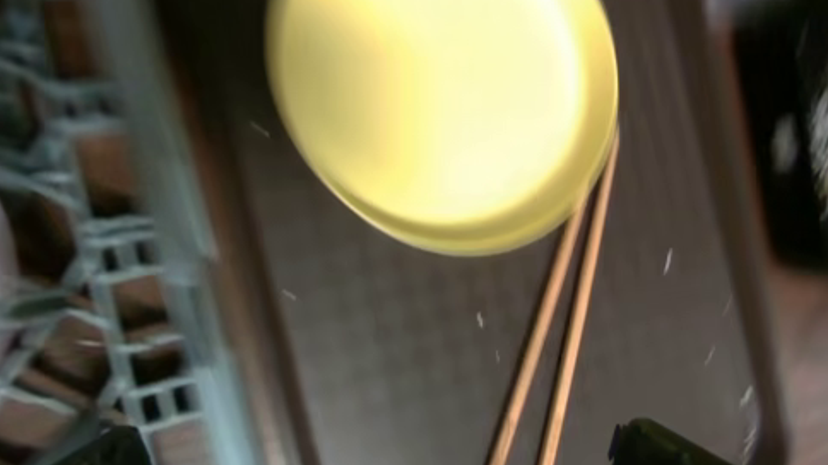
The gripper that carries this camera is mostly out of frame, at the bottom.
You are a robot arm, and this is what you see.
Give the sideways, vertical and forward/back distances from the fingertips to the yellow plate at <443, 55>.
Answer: 1.4 inches right, 1.5 inches up, 9.4 inches forward
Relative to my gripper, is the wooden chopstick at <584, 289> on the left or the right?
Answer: Right
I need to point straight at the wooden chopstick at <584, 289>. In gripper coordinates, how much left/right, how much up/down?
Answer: 4.6 inches right, 3.3 inches down
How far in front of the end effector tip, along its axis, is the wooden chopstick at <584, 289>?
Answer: 8.1 inches
